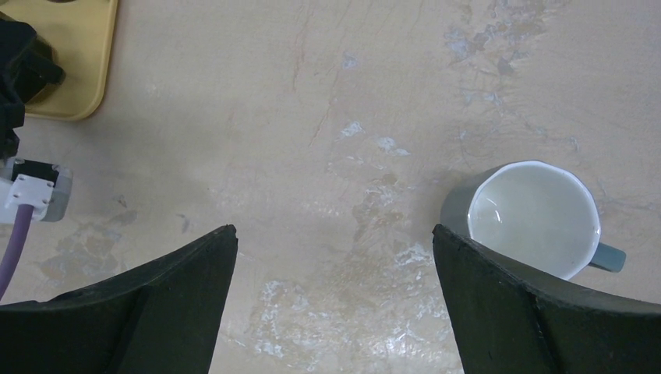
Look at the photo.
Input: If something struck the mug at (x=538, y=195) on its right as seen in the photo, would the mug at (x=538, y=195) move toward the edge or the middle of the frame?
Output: the middle
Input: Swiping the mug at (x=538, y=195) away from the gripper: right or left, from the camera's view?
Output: right
